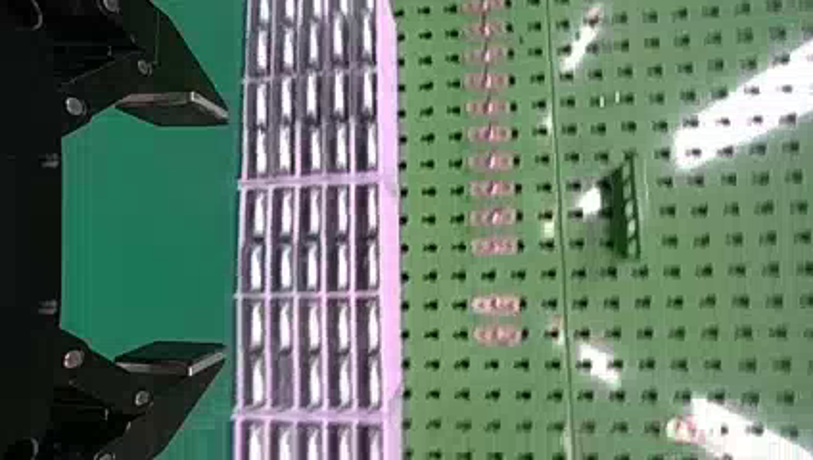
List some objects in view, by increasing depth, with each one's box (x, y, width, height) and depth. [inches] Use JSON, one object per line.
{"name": "small metal part", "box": [278, 303, 13, 50], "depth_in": 23.0}
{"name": "small metal part", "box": [249, 245, 16, 46], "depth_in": 23.4}
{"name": "green perforated board", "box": [393, 0, 420, 460], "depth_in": 26.6}
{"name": "pink small component", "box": [474, 324, 48, 23], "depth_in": 27.4}
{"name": "pink small component", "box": [472, 295, 50, 21], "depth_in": 27.6}
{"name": "pink small component", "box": [472, 236, 48, 21], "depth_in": 28.0}
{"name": "pink small component", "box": [470, 207, 46, 19], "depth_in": 28.1}
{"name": "pink small component", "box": [470, 180, 44, 17], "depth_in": 28.4}
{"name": "pink small component", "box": [470, 151, 44, 21], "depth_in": 28.5}
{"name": "pink small component", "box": [468, 125, 44, 19], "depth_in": 28.8}
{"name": "pink small component", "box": [466, 100, 44, 15], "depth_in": 29.1}
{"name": "pink small component", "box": [466, 73, 44, 17], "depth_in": 29.4}
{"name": "pink small component", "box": [466, 46, 42, 19], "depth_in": 29.4}
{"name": "pink small component", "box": [466, 21, 40, 19], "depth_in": 29.7}

